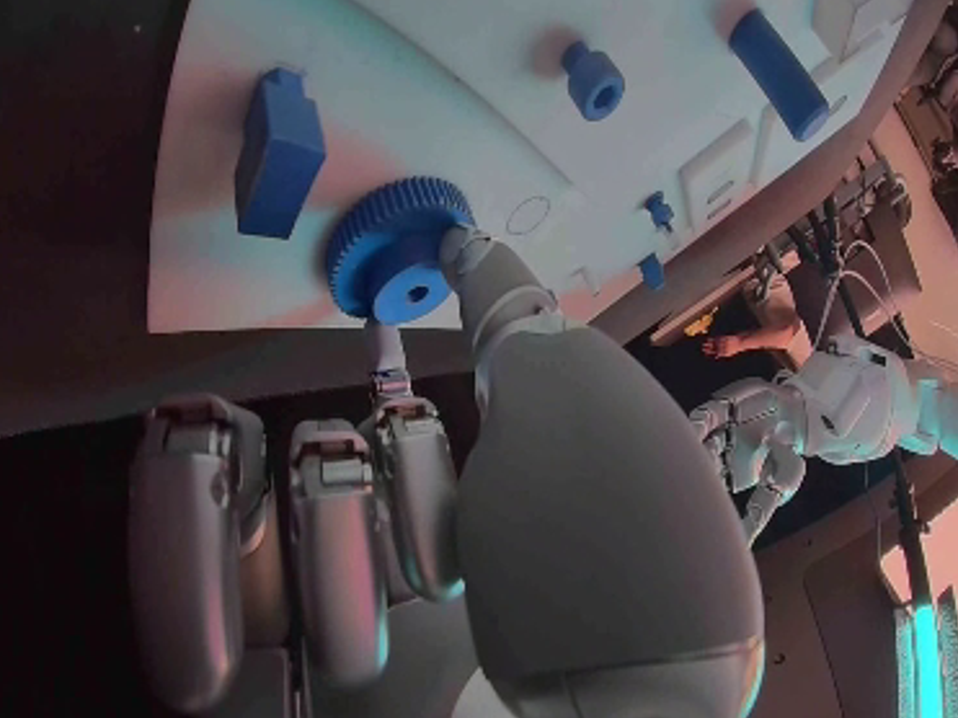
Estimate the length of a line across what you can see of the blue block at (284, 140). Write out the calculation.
Actual size ≈ 3.0 cm
Edge pixels: (269, 236), (296, 73)
Apparent size = √((296 - 269)² + (236 - 73)²) = 165 px
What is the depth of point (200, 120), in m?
0.055
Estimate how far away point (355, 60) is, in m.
0.064
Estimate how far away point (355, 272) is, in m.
0.115
